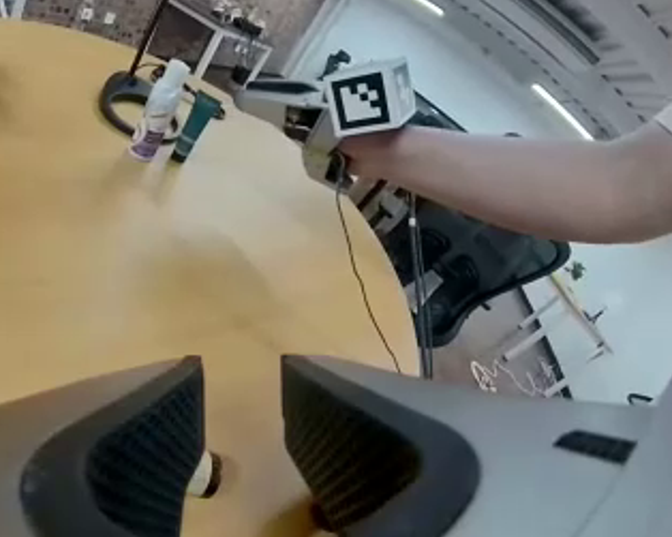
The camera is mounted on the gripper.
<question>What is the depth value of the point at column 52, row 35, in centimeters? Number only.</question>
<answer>37.5</answer>
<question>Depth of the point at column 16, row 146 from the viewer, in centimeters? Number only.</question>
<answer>21.8</answer>
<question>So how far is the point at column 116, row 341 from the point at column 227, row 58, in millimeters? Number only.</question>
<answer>4543</answer>
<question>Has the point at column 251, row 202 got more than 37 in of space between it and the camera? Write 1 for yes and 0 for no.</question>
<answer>0</answer>
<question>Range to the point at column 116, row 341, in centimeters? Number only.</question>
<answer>21.6</answer>
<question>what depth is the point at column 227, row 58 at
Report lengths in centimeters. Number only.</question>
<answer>354.5</answer>
